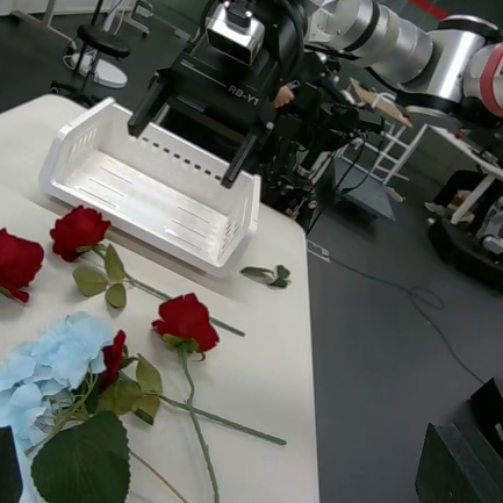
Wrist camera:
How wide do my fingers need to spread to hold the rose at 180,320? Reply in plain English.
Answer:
Around 0.069m across.
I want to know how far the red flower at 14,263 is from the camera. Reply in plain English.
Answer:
Depth: 0.549m.
